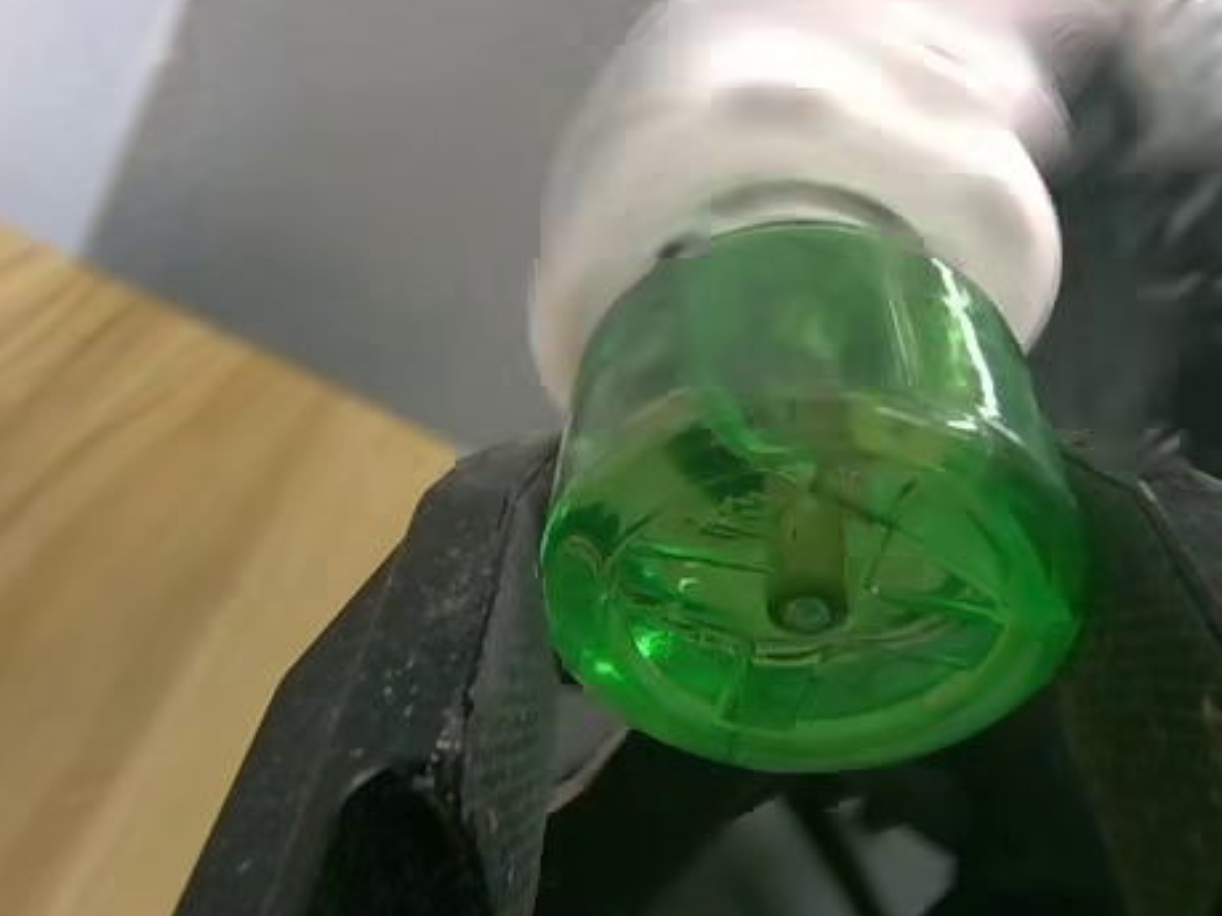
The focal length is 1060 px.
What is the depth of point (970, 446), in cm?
7.6
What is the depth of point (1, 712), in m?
0.28
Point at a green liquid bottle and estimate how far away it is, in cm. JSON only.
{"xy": [813, 557], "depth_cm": 8.2}
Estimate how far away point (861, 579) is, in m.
0.08
